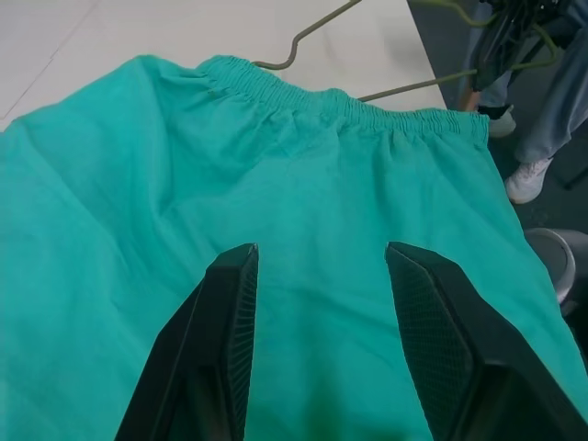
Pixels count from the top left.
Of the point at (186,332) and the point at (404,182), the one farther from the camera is the point at (404,182).
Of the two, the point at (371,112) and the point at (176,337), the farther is the point at (371,112).
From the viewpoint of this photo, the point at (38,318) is 181mm away.
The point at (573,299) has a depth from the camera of 308mm.
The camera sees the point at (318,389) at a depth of 167mm.
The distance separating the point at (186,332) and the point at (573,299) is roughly 358mm.
